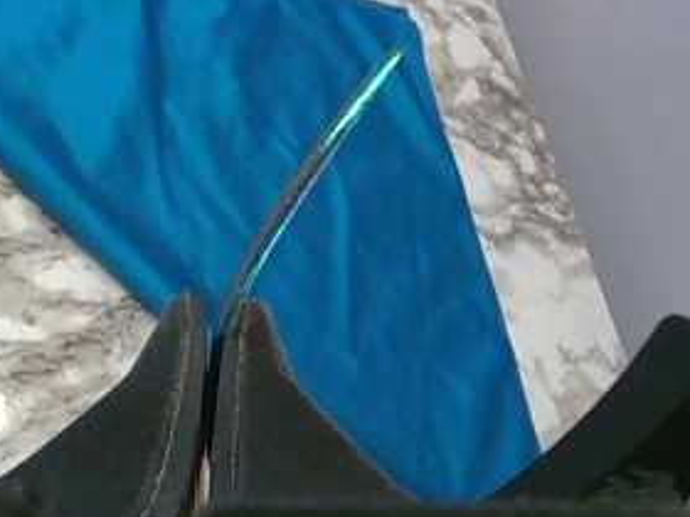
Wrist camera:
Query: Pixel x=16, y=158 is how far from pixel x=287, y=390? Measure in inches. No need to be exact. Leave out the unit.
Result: 13
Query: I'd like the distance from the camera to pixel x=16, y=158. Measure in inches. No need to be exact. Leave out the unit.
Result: 16
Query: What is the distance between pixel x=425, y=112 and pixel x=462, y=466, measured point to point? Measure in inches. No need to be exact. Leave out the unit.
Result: 9
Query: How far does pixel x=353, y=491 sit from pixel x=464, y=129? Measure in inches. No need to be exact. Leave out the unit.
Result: 25
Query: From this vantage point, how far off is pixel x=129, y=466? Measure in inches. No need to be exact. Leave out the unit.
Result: 3
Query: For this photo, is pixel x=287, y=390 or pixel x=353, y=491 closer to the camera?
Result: pixel x=353, y=491
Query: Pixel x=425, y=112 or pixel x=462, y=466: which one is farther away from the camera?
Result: pixel x=425, y=112
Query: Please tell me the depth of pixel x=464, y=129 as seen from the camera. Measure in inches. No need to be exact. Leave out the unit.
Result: 27
